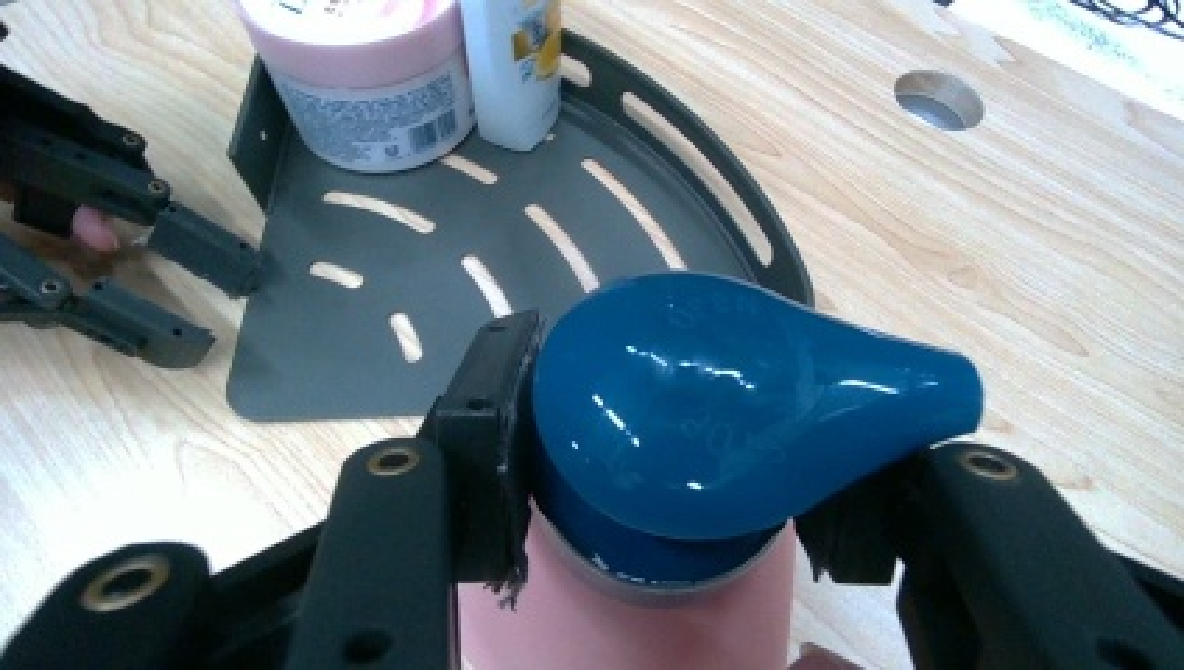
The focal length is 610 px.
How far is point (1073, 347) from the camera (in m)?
0.27
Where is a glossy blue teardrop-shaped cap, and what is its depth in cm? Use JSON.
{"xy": [724, 403], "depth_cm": 7.0}
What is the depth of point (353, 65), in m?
0.23
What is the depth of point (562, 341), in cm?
7.8
